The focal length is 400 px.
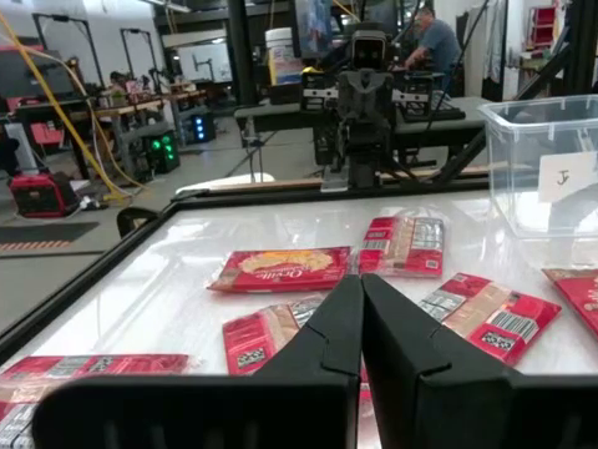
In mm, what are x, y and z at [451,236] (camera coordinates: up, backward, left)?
(-16, -541, -210)

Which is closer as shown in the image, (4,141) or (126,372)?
(126,372)

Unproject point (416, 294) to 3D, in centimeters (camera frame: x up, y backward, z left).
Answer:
(-7.4, -41.8, -12.5)

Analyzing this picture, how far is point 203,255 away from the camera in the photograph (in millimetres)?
587

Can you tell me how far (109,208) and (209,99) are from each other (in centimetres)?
172.5

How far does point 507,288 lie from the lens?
1.252 feet

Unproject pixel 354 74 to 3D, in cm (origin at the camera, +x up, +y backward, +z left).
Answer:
(19.6, -52.6, -7.3)

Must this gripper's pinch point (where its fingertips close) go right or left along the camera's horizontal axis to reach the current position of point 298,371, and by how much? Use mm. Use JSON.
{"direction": "left", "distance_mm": 18}

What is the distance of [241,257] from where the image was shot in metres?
0.533

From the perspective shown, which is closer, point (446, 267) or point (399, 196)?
point (446, 267)

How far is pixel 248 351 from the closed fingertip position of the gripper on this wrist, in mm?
267

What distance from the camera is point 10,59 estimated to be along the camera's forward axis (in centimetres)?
417.6

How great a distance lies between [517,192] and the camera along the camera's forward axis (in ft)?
1.551

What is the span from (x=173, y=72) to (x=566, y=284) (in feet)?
16.296

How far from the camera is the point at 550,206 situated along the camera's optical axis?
1.568ft

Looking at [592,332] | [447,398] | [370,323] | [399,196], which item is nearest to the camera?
[447,398]

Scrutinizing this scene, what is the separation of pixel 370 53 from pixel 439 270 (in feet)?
1.025

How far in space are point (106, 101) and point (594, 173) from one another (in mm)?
4422

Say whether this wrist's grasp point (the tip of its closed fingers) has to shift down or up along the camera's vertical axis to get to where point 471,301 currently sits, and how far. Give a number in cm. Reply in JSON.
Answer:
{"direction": "down", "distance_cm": 5.2}

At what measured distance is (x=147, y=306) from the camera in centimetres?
47.1

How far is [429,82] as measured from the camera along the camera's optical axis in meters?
0.548

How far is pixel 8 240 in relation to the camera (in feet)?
11.459

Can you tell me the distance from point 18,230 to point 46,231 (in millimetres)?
311

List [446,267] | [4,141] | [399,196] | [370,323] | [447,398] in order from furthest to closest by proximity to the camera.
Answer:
[4,141]
[399,196]
[446,267]
[370,323]
[447,398]

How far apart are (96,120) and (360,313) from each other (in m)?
4.491

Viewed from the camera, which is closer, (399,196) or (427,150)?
(399,196)

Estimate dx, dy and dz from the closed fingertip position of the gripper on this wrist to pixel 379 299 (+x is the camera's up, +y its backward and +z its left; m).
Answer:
(0.004, 0.022, 0.000)
